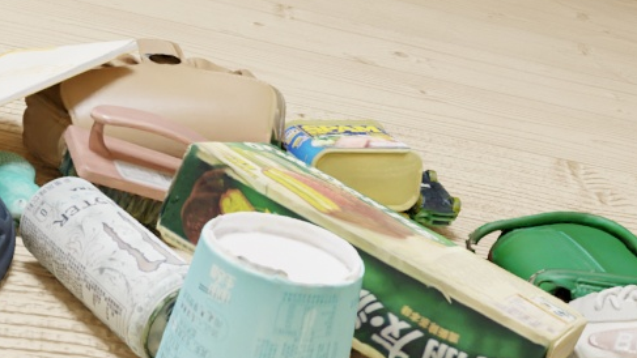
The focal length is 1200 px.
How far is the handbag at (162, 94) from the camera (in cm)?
92.0
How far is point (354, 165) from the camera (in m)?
0.942
